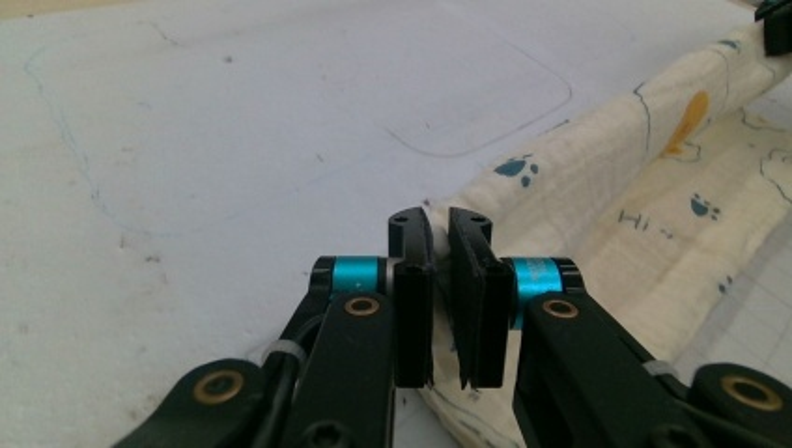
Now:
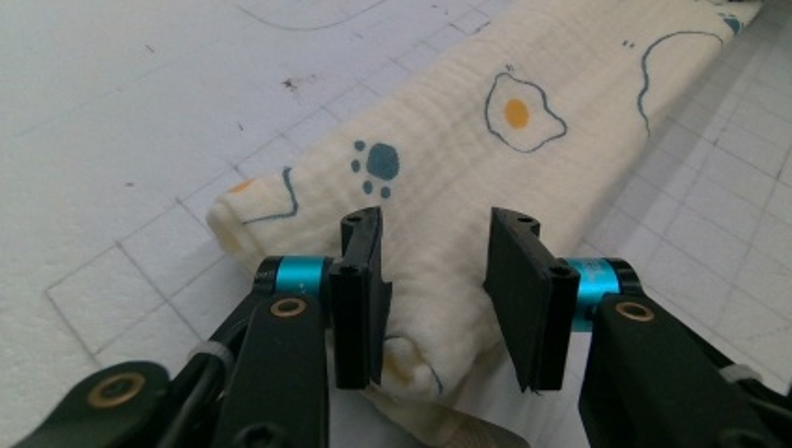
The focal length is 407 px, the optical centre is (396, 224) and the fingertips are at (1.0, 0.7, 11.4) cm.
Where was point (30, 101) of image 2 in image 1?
[234, 192]
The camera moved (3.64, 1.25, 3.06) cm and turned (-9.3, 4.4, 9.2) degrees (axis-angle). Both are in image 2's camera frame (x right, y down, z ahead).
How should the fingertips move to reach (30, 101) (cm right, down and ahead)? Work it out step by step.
Same point in image 1: (234, 192)
Lens distortion: small
Corrected for the turn = (234, 192) rotated by (9.3, -4.4, -9.2) degrees = (184, 153)
Parallax in x = 184 - 30 = 154 px
Pixels from centre = 184 - 396 = -212 px
Depth = (focal length * move right - pixels from centre * move ahead) / parallax = (407 * 3.64 - (-212) * 3.06) / 154 = (1481.48 - (-648.72)) / 154 = 2130.2 / 154 = 13.8 cm
Right of the camera = (x - centre x) * depth / focal length = (30 - 396) * 13.8 / 407 = -12.4 cm
Down from the camera = (y - centre y) * depth / focal length = (101 - 224) * 13.8 / 407 = -4.2 cm
From the fingertips = (right, down, depth) - fingertips = (-12.4, -4.2, 13.8) - (1.0, 0.7, 11.4) = (-13.4, -4.9, 2.4) cm
Would the fingertips close on that exact spot? no
